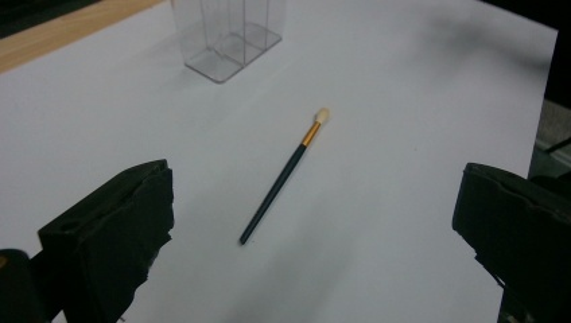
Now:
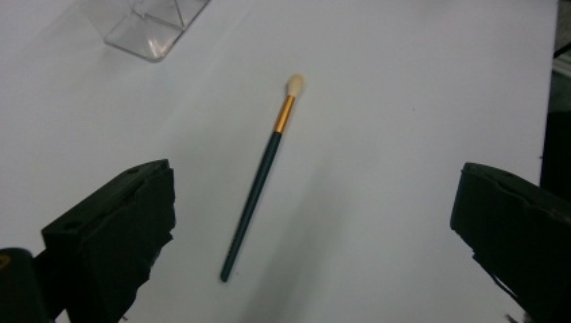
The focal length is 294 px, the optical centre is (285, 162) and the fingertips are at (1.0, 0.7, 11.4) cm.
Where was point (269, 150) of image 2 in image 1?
[294, 157]
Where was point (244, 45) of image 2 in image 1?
[287, 83]
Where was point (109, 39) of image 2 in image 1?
[189, 63]
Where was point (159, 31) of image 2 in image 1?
[227, 64]
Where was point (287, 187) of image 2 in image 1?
[304, 186]
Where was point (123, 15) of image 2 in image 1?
[202, 49]
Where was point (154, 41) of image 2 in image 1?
[221, 69]
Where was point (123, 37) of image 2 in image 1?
[199, 63]
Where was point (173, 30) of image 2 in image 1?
[236, 64]
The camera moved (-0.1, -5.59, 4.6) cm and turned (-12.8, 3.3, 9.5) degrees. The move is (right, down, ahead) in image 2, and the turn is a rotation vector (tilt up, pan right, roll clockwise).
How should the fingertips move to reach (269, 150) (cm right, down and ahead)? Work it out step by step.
Same point in image 1: (294, 157)
Lens distortion: small
Corrected for the turn = (294, 157) rotated by (12.8, -3.3, -9.5) degrees = (271, 90)
Shift in y = 90 - 150 = -60 px
Pixels from centre = 90 - 162 = -72 px
Depth = (focal length * move down - pixels from centre * move ahead) / shift = (294 * (-5.59) - (-72) * 4.6) / (-60) = (-1643.46 - (-331.2)) / (-60) = -1312.26 / (-60) = 21.9 cm
Right of the camera = (x - centre x) * depth / focal length = (269 - 285) * 21.9 / 294 = -1.2 cm
Down from the camera = (y - centre y) * depth / focal length = (150 - 162) * 21.9 / 294 = -0.9 cm
From the fingertips = (right, down, depth) - fingertips = (-1.2, -0.9, 21.9) - (1.0, 0.7, 11.4) = (-2.2, -1.6, 10.5) cm
Between the fingers? no
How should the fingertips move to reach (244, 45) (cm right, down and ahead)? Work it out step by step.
Same point in image 1: (287, 83)
Lens distortion: small
Corrected for the turn = (287, 83) rotated by (12.8, -3.3, -9.5) degrees = (249, 9)
Shift in y = 9 - 45 = -36 px
Pixels from centre = 9 - 162 = -153 px
Depth = (focal length * move down - pixels from centre * move ahead) / shift = (294 * (-5.59) - (-153) * 4.6) / (-36) = (-1643.46 - (-703.8)) / (-36) = -939.66 / (-36) = 26.1 cm
Right of the camera = (x - centre x) * depth / focal length = (244 - 285) * 26.1 / 294 = -3.6 cm
Down from the camera = (y - centre y) * depth / focal length = (45 - 162) * 26.1 / 294 = -10.4 cm
From the fingertips = (right, down, depth) - fingertips = (-3.6, -10.4, 26.1) - (1.0, 0.7, 11.4) = (-4.6, -11.1, 14.7) cm
Between the fingers? no
